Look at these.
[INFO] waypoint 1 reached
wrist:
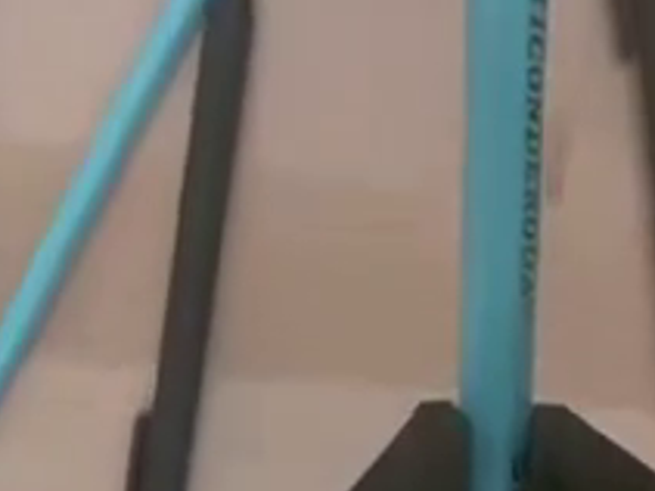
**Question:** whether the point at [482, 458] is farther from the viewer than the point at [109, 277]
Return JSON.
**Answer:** {"value": false}

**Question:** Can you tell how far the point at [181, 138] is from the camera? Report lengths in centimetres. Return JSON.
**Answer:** {"value_cm": 22.3}

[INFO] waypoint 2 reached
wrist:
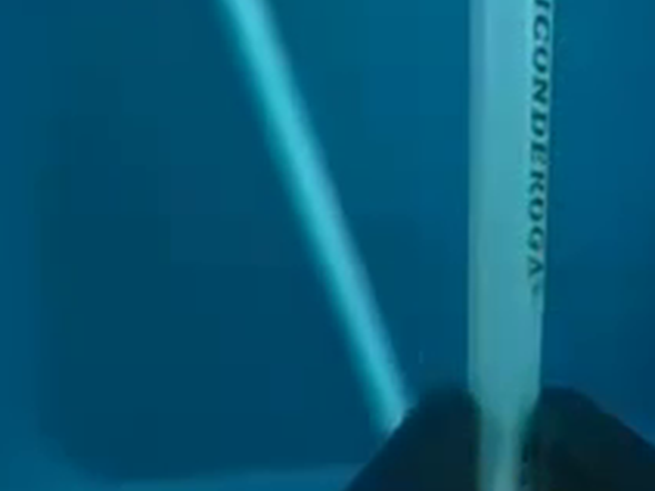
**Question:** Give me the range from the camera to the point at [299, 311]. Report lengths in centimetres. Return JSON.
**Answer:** {"value_cm": 22.3}

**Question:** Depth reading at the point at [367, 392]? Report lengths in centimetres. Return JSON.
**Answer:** {"value_cm": 23.3}

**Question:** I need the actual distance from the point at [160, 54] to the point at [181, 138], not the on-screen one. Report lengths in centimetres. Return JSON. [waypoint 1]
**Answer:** {"value_cm": 1.8}

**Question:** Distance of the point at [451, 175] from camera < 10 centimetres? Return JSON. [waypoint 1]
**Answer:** {"value": false}

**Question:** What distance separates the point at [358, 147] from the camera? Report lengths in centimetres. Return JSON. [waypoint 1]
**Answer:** {"value_cm": 22.1}

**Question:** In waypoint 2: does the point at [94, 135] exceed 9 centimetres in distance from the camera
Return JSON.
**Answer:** {"value": true}

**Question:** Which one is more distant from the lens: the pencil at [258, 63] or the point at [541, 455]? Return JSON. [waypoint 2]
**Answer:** {"value": "pencil at [258, 63]"}

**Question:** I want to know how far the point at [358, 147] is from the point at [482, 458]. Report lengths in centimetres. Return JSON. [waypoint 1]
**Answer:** {"value_cm": 14.5}

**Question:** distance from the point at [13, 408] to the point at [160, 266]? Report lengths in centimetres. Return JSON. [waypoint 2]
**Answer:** {"value_cm": 4.2}

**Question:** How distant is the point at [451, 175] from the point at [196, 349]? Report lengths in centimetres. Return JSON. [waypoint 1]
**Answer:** {"value_cm": 6.9}

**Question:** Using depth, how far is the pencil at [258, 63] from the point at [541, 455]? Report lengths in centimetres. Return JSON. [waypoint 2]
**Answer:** {"value_cm": 12.9}

